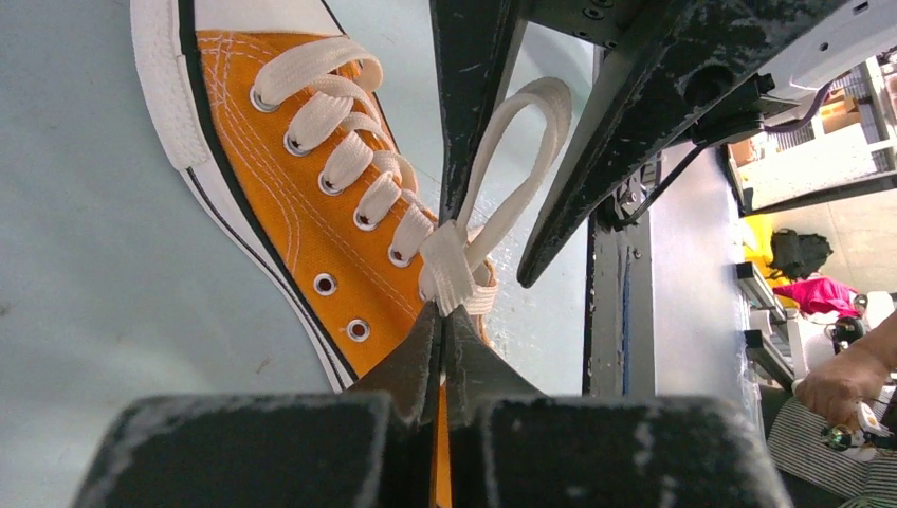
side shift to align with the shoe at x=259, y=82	Left by 2.3 in
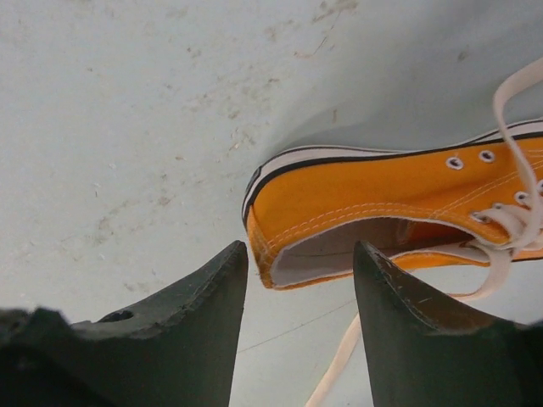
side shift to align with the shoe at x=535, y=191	Right by 4.4 in
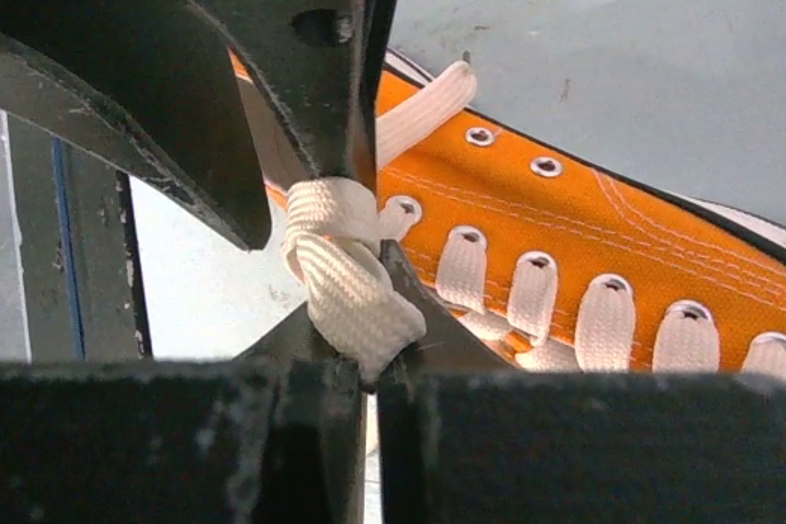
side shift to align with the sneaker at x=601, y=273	Right by 2.1 in
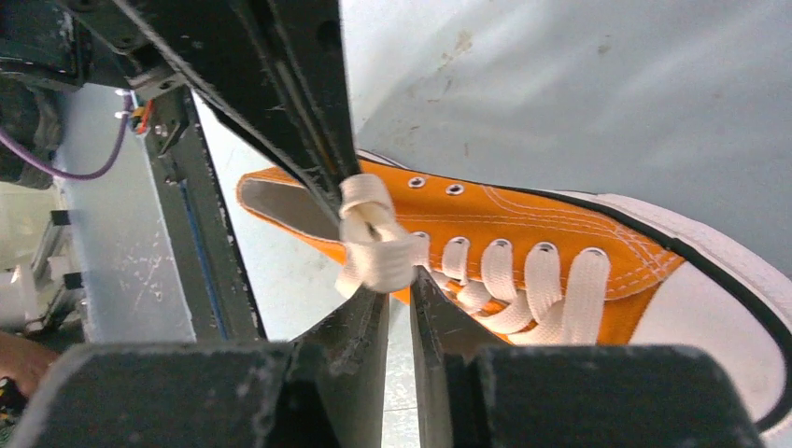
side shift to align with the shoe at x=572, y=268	Right by 2.4 in
